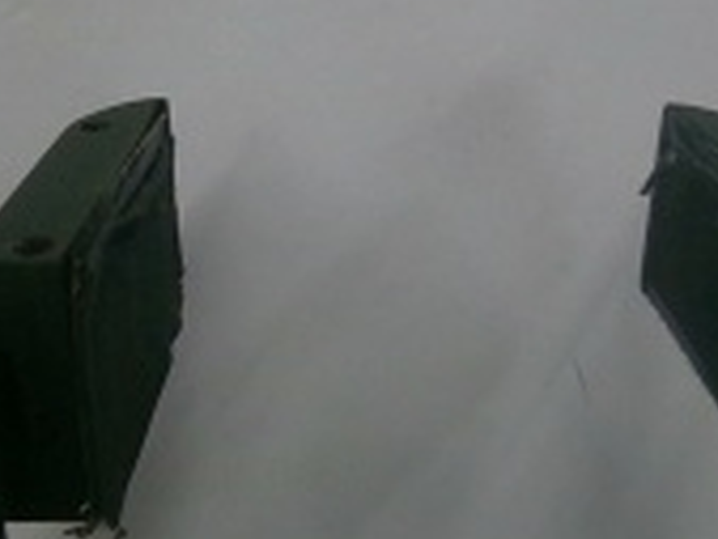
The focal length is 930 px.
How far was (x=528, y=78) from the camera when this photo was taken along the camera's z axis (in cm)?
13.2

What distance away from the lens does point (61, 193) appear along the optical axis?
7.9 centimetres

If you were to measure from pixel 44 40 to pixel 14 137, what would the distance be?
0.01m

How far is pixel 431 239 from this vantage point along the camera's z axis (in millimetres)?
127

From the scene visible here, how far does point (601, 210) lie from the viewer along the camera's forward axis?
13.0cm

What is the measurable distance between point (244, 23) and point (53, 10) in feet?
0.09

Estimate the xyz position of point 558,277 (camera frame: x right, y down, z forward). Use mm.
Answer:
(27, 1, 128)

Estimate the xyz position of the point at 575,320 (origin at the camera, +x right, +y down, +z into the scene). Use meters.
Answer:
(0.030, 0.007, 0.127)

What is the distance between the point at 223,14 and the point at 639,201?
0.07 meters

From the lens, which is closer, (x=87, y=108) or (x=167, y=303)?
(x=167, y=303)

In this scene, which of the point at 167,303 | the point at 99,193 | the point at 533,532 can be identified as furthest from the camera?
the point at 533,532

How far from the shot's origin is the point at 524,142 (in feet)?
0.43

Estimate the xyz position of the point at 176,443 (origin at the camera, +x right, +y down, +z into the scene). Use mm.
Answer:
(-23, 22, 119)

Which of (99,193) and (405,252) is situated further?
(405,252)

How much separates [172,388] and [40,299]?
5.0 cm

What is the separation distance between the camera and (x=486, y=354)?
4.92 inches

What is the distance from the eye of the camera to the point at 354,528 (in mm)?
120

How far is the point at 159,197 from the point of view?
95 mm

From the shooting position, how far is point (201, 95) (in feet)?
0.41

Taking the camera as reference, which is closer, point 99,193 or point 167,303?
point 99,193

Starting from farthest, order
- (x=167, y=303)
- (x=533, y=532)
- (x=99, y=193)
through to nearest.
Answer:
1. (x=533, y=532)
2. (x=167, y=303)
3. (x=99, y=193)

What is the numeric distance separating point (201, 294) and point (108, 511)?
0.147 ft
